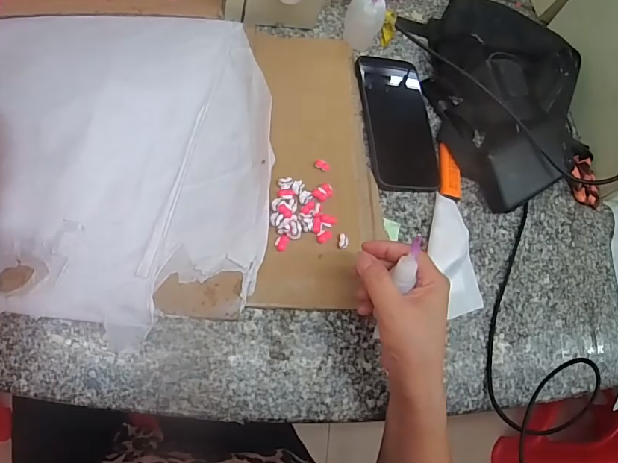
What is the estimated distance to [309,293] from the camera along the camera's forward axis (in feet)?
1.366

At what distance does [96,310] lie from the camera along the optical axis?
362 millimetres

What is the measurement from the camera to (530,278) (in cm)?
49.3

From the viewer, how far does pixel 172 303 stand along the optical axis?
37.5 centimetres

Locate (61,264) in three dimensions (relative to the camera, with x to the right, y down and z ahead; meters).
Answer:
(-0.212, 0.030, 0.355)

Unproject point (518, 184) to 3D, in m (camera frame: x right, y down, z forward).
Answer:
(0.245, -0.051, 0.488)

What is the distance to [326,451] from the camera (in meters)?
1.097

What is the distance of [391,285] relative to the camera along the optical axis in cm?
35.1

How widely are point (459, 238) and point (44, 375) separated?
42.2 centimetres

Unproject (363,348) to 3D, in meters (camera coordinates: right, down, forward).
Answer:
(0.054, 0.108, 0.418)

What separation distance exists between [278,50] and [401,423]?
396mm

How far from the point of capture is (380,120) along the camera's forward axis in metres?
1.780

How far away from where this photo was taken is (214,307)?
38.2 centimetres

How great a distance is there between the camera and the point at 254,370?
38.8cm

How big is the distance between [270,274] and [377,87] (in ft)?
4.858
